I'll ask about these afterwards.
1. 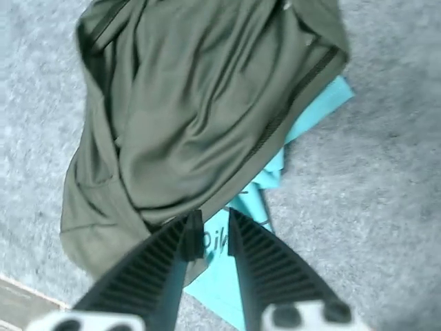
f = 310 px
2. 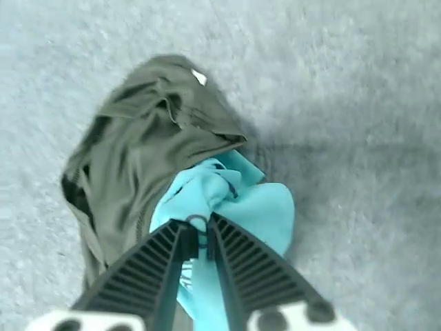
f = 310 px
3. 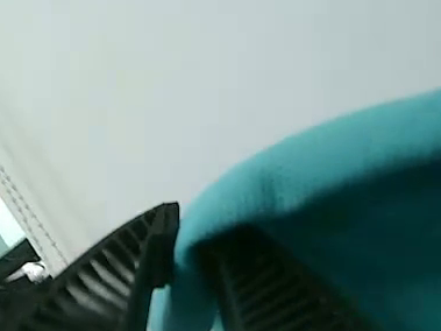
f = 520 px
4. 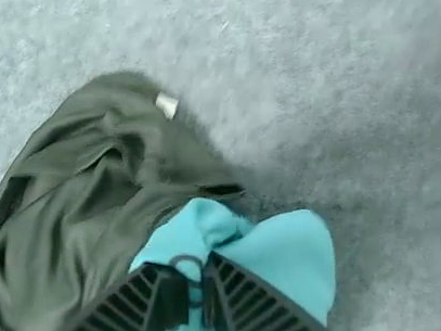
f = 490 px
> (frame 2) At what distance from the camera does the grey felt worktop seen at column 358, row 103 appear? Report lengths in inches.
11.1 inches.
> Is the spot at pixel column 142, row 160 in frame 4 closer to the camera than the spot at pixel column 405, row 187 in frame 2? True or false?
False.
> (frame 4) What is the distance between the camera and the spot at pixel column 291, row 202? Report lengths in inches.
12.1 inches.
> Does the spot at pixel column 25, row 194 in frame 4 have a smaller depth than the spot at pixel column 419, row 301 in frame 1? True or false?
False.
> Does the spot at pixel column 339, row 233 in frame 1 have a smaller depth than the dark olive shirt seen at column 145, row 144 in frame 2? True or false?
True.
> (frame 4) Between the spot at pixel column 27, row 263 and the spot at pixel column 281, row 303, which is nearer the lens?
The spot at pixel column 281, row 303.
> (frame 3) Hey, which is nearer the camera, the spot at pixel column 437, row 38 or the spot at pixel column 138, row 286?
The spot at pixel column 138, row 286.
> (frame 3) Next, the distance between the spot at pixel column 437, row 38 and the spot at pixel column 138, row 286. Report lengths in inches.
19.3 inches.
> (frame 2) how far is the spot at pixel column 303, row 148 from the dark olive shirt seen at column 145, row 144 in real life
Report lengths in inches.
5.8 inches.
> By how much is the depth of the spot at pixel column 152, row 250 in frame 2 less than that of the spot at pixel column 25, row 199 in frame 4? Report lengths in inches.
8.4 inches.
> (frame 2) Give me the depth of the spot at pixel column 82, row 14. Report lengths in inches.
14.6 inches.
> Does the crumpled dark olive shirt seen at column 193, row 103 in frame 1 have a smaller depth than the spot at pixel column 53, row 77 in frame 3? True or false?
True.
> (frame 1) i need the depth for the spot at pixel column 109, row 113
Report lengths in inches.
8.9 inches.
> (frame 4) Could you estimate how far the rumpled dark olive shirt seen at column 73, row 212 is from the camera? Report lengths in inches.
11.6 inches.
